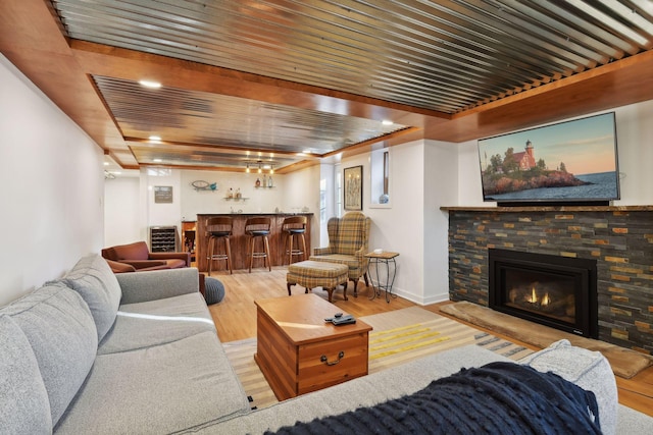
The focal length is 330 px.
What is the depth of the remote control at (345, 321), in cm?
223.5
